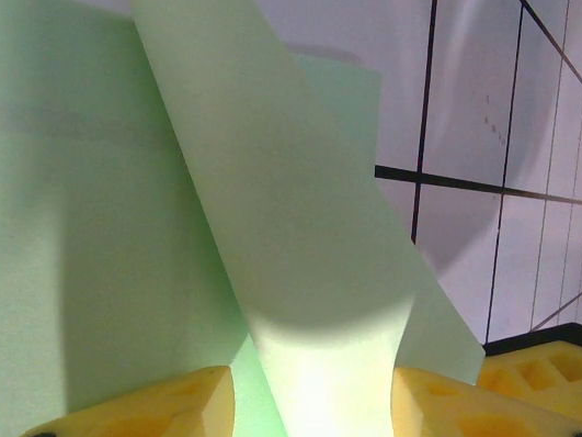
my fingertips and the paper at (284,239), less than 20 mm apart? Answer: no
